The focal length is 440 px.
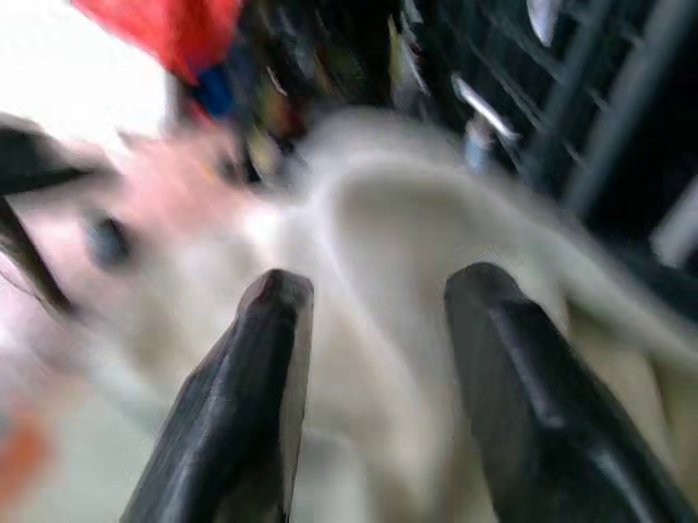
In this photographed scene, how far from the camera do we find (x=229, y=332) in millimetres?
71

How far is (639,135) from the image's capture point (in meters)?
0.872

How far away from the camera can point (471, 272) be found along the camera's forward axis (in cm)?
9.4

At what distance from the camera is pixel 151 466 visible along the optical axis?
0.061 meters

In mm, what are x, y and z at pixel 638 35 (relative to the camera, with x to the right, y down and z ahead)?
(574, -422, 858)

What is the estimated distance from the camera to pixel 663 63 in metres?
0.829

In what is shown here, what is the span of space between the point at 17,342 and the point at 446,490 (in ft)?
3.280

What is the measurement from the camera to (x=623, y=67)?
0.875 m

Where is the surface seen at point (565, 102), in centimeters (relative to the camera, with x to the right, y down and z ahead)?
(49.0, -33.1, 97.5)

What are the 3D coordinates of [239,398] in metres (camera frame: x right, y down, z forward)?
(-0.014, 0.019, 0.058)

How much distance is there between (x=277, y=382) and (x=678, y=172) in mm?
1126

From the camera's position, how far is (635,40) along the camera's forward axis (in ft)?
2.803

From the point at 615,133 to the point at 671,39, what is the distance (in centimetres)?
17.9

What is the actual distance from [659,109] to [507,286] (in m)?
1.006

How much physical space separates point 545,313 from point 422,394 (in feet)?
0.105

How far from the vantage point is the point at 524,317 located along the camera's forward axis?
2.74 inches

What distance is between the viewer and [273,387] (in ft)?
0.199
